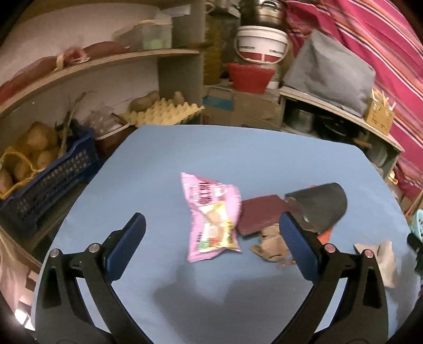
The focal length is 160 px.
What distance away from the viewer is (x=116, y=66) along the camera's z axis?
501 millimetres

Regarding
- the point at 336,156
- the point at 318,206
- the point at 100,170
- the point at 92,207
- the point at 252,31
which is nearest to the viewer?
the point at 318,206

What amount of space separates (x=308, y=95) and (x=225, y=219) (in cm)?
82.3

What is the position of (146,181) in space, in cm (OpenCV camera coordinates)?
(-11.2, 2.2, 26.6)

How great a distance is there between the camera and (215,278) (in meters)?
0.15

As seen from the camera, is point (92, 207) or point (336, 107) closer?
point (92, 207)

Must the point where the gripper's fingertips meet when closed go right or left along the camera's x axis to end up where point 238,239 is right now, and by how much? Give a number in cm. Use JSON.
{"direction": "right", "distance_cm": 3.4}

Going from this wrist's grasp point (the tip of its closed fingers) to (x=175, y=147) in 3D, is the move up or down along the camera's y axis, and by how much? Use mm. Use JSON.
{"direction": "up", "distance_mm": 78}

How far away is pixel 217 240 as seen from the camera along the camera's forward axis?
0.16m

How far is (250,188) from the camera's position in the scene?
25.7 centimetres

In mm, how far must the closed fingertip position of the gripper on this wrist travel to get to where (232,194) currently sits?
63

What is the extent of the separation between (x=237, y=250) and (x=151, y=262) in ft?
0.34

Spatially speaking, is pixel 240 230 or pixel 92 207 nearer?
pixel 240 230

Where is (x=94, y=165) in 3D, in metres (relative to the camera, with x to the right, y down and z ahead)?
(-0.319, -0.007, 0.359)

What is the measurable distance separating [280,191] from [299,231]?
0.596 feet

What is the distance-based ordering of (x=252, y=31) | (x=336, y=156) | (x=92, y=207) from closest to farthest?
(x=92, y=207) → (x=336, y=156) → (x=252, y=31)

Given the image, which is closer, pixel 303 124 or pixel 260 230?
pixel 260 230

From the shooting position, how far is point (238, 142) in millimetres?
357

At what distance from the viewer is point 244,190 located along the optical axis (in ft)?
0.83

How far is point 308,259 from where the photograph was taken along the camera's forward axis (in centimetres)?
6.3

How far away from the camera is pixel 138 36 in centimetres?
37.0

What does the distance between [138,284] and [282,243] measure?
0.17 m

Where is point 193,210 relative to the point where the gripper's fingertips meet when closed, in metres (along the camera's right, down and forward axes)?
(-0.023, 0.019, 0.073)

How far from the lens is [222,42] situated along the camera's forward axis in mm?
807

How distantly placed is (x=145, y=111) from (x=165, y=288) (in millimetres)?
693

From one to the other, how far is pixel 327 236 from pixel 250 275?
12.4 centimetres

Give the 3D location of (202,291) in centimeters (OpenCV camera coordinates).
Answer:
(-1.0, 13.1, 13.7)
